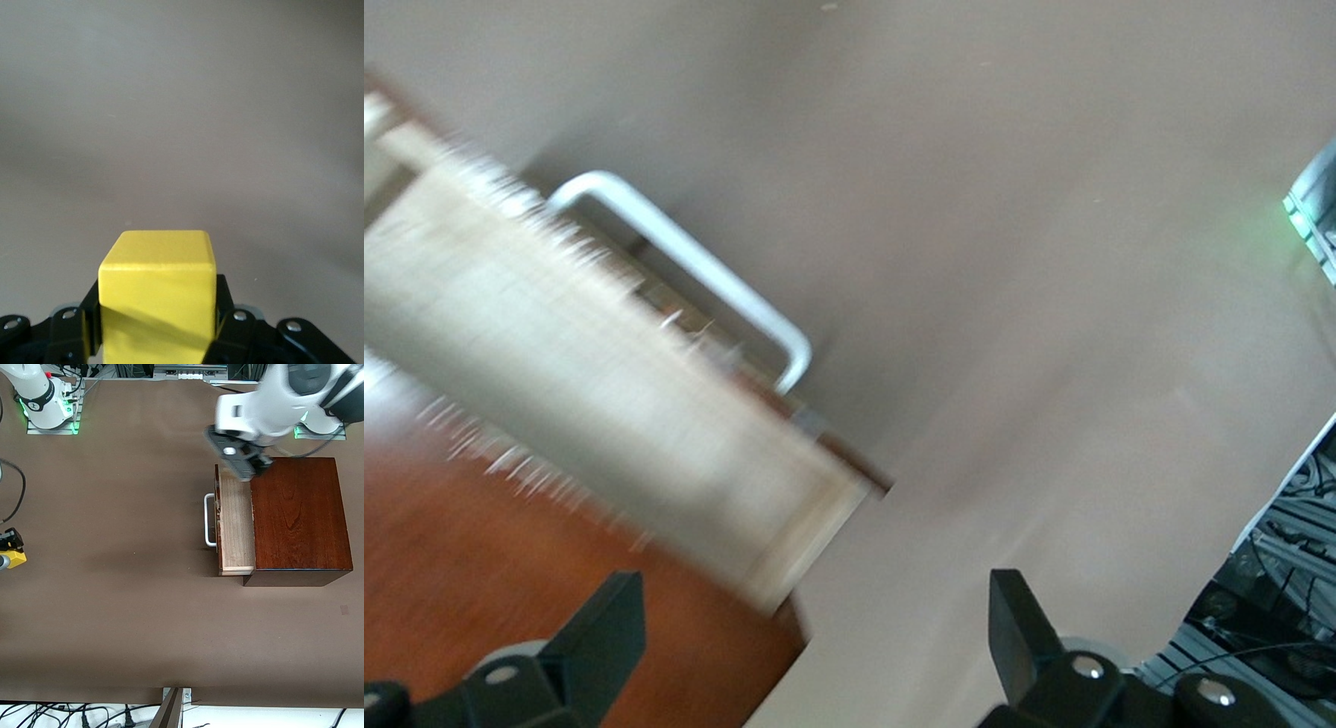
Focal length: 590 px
Q1. The drawer seen at [593, 380] closer than 0.1 m to the fingertips? True or false?
A1. False.

